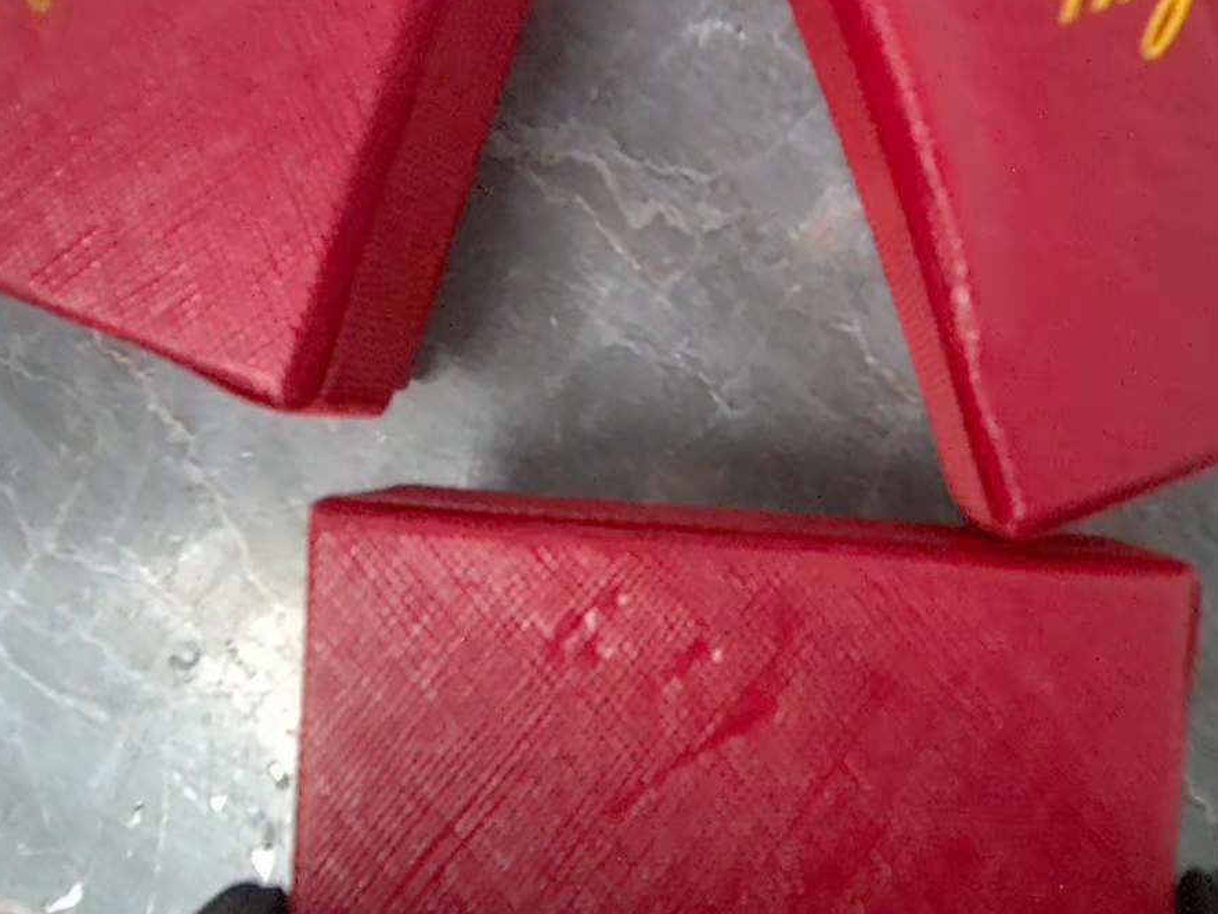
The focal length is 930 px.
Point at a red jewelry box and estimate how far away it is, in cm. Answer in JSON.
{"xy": [746, 791], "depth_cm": 8.6}
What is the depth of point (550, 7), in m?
0.125
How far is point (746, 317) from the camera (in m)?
0.123
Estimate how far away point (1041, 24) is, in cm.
8.6
